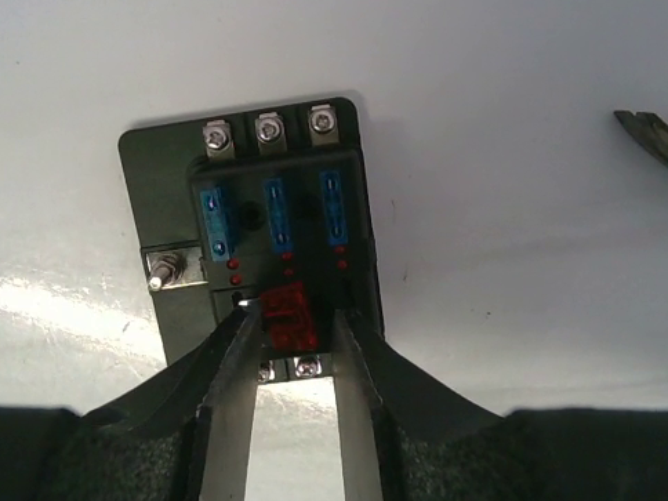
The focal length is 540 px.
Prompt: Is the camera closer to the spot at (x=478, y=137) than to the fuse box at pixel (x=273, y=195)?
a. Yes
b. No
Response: b

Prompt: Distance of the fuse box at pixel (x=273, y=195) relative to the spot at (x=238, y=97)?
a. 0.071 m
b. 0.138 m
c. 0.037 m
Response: c

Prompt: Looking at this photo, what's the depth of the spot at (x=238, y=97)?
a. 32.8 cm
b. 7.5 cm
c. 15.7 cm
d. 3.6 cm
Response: c

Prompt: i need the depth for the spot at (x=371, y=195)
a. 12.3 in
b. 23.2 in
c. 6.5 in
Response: c

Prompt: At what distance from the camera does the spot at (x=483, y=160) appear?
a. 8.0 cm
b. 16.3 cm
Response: b

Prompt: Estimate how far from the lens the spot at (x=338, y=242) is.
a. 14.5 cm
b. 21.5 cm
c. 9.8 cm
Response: a

